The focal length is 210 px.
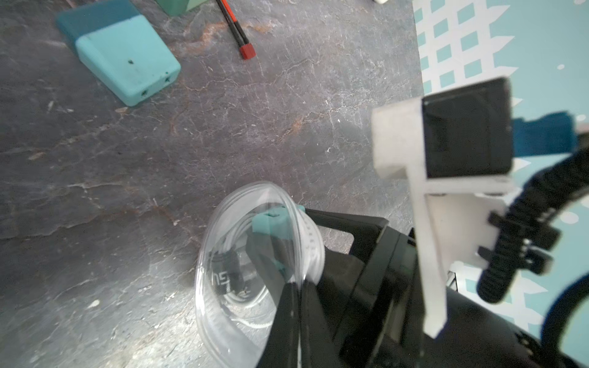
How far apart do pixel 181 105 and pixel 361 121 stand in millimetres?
250

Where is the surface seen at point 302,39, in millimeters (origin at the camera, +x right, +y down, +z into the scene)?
(7, -160, 253)

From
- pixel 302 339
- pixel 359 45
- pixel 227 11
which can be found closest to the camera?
pixel 302 339

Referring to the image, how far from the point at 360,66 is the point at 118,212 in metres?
0.35

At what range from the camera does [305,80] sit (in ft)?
0.82

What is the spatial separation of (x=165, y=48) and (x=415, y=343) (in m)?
0.20

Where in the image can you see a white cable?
(242, 302)

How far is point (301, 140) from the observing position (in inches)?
9.37

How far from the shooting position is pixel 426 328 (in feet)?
0.27

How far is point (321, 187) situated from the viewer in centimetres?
25.2

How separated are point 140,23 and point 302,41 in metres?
0.18

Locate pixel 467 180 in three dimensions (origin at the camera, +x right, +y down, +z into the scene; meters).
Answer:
(0.061, 0.001, 0.074)

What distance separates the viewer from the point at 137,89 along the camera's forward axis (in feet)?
0.41

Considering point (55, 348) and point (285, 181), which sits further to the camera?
point (285, 181)

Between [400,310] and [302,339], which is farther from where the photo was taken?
[400,310]

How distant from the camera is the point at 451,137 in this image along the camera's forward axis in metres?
0.07

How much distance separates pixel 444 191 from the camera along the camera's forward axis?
0.08 meters

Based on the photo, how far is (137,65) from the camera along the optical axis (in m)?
0.12
